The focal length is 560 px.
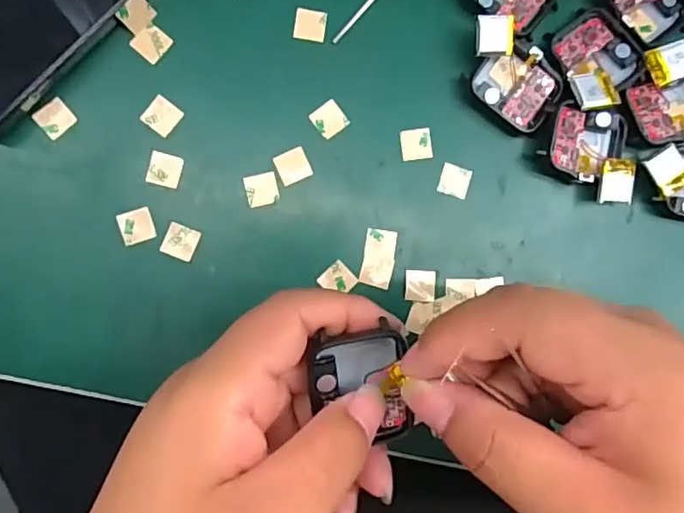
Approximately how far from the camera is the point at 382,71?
0.914 ft

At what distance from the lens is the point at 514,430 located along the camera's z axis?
179mm

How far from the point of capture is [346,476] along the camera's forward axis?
7.17 inches

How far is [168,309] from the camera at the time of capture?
0.889ft

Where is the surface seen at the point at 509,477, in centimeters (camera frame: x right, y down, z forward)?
(5.1, 6.6, 17.6)

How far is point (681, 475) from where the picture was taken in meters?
0.158

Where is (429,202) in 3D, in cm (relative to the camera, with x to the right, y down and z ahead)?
(4.4, -2.8, 28.4)

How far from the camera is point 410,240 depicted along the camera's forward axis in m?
0.283

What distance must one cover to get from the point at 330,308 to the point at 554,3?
20.2cm

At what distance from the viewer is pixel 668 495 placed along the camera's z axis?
160mm

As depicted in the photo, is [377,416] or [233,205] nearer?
[377,416]

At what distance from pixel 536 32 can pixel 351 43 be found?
9.6cm

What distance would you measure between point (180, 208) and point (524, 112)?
0.178 meters

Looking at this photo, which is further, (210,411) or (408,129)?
(408,129)

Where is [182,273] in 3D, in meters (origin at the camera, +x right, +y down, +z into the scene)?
(-0.077, 0.008, 0.272)

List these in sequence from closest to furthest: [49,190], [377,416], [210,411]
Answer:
[210,411] → [377,416] → [49,190]

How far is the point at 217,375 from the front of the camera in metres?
0.184

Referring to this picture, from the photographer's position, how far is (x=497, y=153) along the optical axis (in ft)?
0.936

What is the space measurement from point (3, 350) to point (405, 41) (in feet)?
0.800

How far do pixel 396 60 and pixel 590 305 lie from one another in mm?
162

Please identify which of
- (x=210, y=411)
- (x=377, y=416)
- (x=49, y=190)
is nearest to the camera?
(x=210, y=411)

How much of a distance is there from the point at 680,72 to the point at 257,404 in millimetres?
262

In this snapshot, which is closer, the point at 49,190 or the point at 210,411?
the point at 210,411
